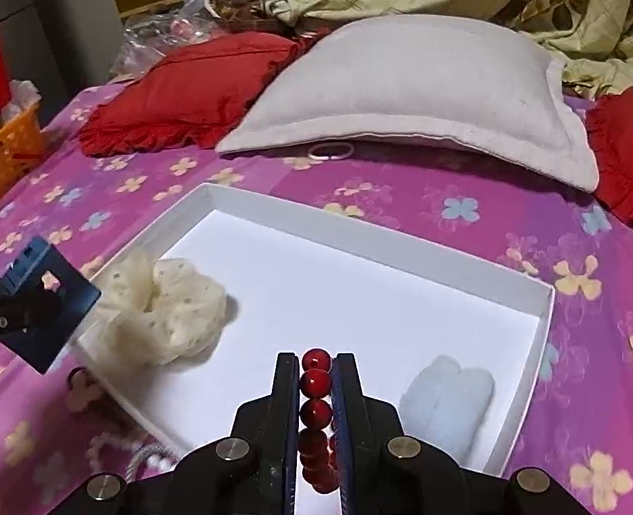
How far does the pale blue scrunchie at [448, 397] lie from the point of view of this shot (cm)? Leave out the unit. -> 21.0
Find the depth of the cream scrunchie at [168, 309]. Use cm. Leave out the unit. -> 29.1
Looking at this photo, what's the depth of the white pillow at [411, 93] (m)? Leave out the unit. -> 0.390
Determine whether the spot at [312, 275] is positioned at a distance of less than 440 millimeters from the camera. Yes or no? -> yes
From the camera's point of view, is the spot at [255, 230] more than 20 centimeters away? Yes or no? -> yes
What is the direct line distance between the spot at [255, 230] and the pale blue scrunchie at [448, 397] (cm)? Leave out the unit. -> 24.4
